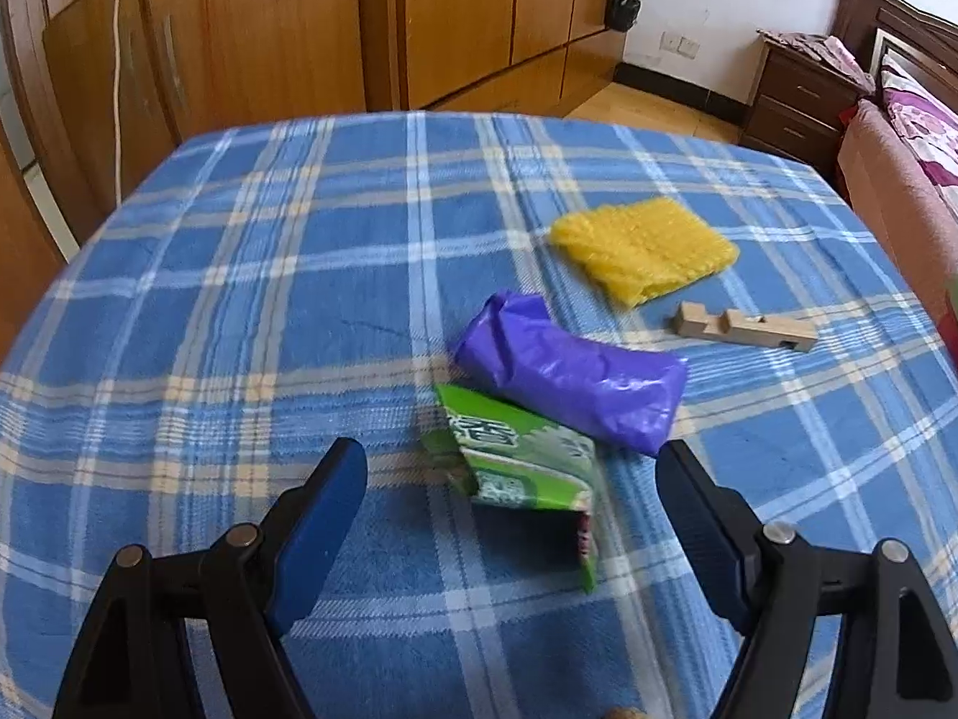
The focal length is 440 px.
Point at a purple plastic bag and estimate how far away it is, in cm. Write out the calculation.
Location: (614, 394)
Edge pixels: (469, 325), (675, 412)
Size in the image = sqrt((675 - 469)^2 + (412 - 325)^2) = 224 px
Real size: about 7.3 cm
Distance from the camera = focal length * real size / size in the image = 440 * 7.3 / 224 = 14.3 cm
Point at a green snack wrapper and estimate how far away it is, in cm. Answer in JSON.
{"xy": [522, 462], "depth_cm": 10.1}
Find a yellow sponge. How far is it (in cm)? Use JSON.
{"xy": [650, 247], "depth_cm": 19.5}
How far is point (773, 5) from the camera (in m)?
1.291
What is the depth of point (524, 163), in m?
0.257
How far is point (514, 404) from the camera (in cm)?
13.9
